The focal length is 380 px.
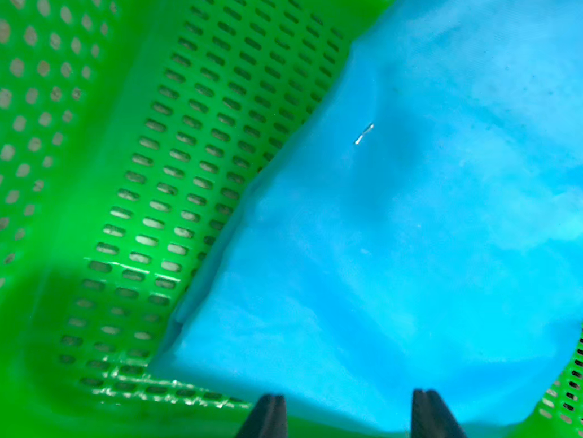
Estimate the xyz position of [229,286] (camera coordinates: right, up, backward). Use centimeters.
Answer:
(-2.2, -2.3, -15.3)

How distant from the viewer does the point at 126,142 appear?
15.8 centimetres

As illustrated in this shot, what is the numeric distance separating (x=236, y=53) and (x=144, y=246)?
85 millimetres

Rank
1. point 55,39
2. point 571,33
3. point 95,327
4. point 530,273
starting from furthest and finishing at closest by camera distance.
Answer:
point 95,327 > point 530,273 > point 55,39 > point 571,33

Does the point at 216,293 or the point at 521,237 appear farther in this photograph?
the point at 216,293

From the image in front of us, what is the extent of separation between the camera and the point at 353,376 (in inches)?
6.46

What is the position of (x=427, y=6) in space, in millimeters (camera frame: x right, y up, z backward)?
(39, 57, -99)

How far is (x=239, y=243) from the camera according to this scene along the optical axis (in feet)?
0.491

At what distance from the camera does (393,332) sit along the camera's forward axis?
0.158m

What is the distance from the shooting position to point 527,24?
0.095 metres

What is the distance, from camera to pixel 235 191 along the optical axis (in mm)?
175

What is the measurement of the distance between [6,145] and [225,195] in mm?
76

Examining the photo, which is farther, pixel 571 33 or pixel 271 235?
pixel 271 235

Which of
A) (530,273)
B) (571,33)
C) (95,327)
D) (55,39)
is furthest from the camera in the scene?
(95,327)

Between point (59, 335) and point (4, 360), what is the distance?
0.62 inches

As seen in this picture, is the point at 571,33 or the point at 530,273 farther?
the point at 530,273

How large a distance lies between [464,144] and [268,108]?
94mm

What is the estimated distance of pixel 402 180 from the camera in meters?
0.125

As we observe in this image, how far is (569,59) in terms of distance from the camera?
0.324 ft

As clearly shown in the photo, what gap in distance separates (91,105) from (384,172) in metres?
0.106

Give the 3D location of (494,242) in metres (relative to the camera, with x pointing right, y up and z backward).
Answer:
(0.076, -0.008, -0.133)

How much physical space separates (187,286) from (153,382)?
37mm

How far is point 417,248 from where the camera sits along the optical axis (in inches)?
5.48
